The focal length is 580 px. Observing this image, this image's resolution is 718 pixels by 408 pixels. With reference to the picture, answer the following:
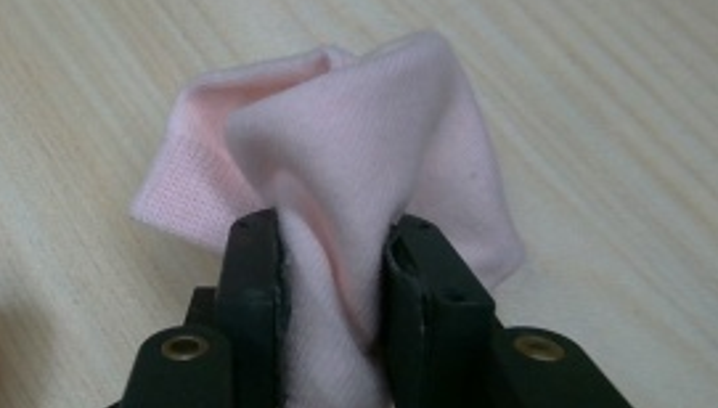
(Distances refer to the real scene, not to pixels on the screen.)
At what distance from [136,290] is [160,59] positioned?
0.058 meters

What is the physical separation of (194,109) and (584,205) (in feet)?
0.306

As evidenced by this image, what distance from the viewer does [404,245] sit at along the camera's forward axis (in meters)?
0.087

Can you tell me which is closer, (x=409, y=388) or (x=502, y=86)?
(x=409, y=388)

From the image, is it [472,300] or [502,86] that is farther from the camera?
[502,86]

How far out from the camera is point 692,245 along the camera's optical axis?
0.476 ft

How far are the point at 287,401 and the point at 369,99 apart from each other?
1.85 inches

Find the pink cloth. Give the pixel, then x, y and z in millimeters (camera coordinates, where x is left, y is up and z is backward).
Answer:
[356, 157], at (1, 7, -88)

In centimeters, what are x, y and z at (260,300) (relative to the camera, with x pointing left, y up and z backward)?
(1.2, -1.2, -7.1)

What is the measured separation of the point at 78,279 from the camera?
12.1 cm

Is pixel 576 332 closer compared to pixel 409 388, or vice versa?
pixel 409 388

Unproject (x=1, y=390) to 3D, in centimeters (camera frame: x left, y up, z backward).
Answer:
(7.6, -4.0, -11.1)

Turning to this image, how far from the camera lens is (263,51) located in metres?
0.144

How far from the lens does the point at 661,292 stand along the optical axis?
14.0 centimetres

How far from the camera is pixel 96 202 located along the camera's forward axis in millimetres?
127

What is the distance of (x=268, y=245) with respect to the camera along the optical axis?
8.3 centimetres

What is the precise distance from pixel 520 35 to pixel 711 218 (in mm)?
63

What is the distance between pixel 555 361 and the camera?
2.76 inches
